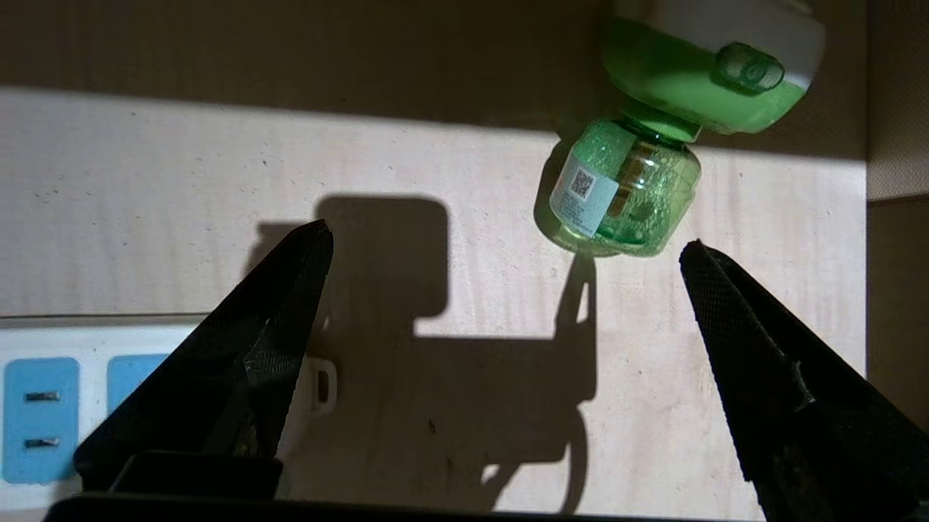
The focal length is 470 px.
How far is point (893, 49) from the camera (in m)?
0.211
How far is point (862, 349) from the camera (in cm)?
22.6
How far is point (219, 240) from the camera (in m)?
0.181
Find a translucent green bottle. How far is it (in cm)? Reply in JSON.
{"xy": [620, 198], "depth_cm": 15.5}
